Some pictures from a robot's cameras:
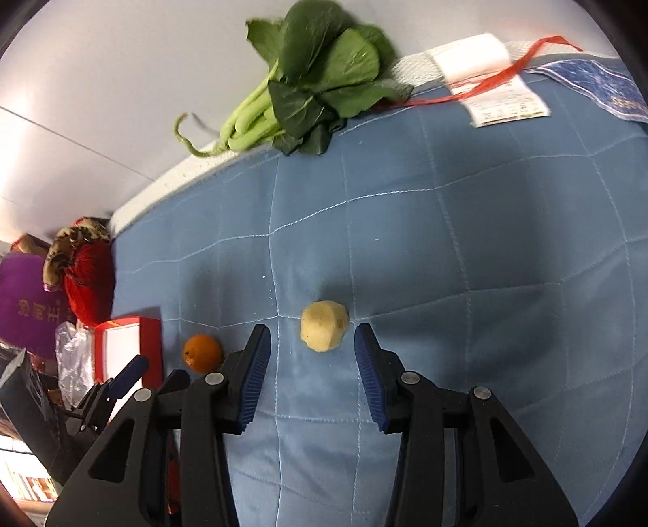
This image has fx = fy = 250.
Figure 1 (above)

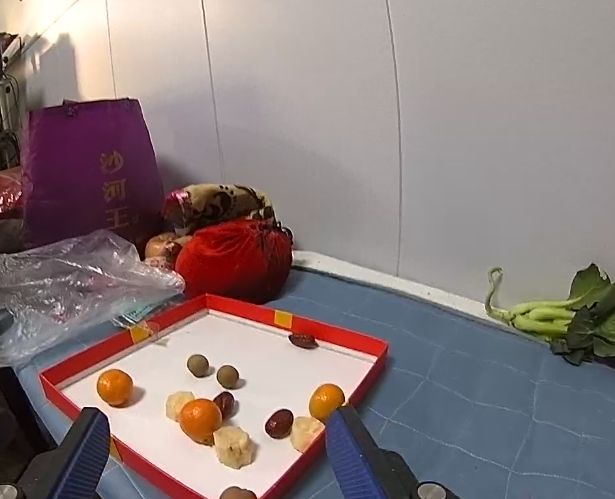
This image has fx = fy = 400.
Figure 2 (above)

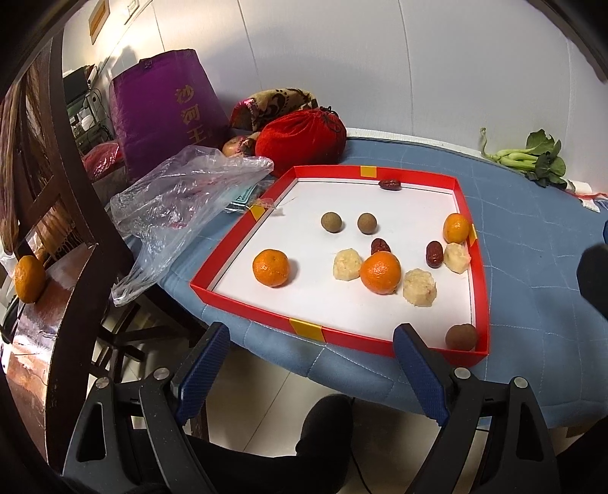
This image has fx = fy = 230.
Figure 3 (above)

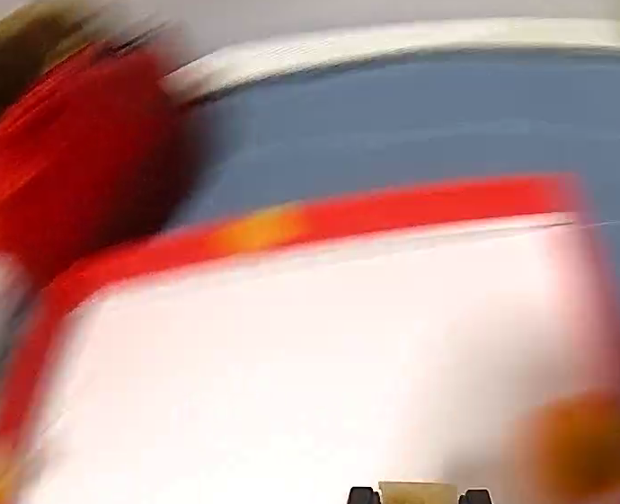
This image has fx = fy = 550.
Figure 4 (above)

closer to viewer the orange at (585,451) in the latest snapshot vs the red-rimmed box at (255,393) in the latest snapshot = orange
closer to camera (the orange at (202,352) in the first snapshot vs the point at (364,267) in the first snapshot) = point at (364,267) in the first snapshot
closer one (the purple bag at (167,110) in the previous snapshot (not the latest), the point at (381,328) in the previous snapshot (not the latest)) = point at (381,328) in the previous snapshot (not the latest)
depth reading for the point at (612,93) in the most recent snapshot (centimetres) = 28.4
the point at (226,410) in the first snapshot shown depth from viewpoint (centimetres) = 6.5
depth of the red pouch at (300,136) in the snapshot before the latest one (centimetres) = 34.4
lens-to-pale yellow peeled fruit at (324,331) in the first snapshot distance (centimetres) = 13.8
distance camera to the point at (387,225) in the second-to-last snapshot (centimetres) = 25.6
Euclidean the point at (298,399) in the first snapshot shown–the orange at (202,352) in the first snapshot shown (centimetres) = 8.8
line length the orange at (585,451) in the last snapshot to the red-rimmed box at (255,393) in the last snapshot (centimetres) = 13.3
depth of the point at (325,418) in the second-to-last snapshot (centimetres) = 36.2
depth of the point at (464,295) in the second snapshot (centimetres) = 56.0
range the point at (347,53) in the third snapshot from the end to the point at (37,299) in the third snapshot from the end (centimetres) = 57.7
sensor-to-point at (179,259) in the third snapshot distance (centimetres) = 28.2
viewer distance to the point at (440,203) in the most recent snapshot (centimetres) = 23.0
